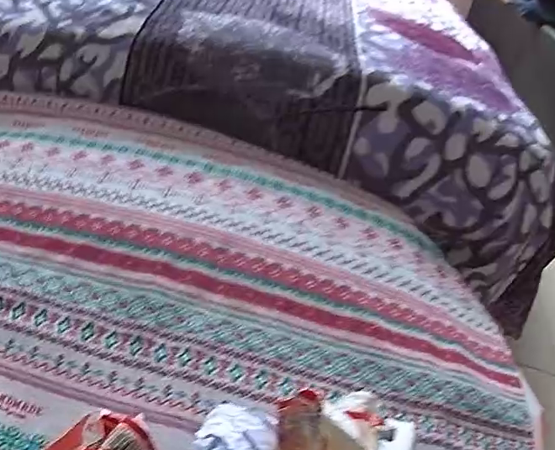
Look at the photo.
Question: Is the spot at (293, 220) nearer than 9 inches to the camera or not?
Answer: No

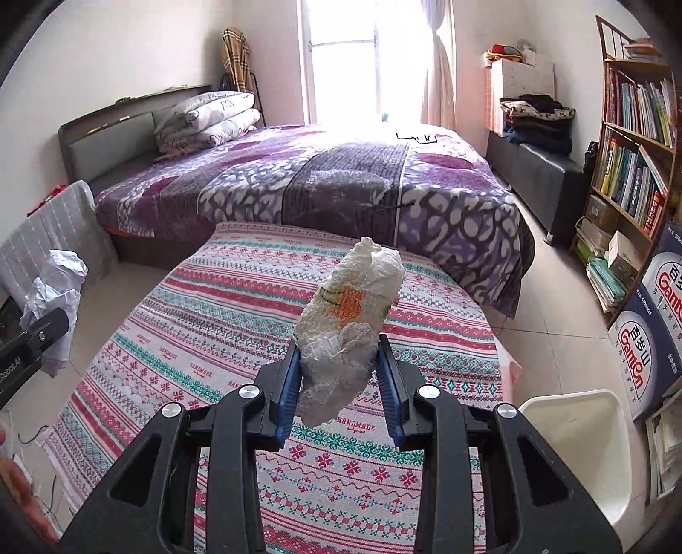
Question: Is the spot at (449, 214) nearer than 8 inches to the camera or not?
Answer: No

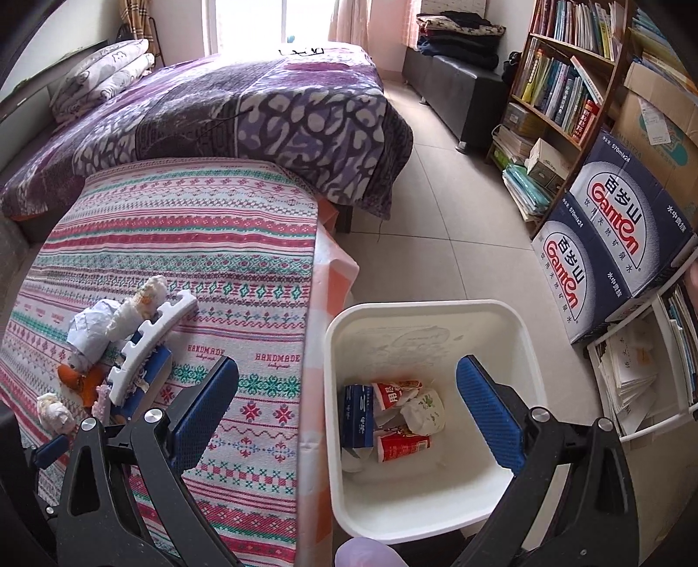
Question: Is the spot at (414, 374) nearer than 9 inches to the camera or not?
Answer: No

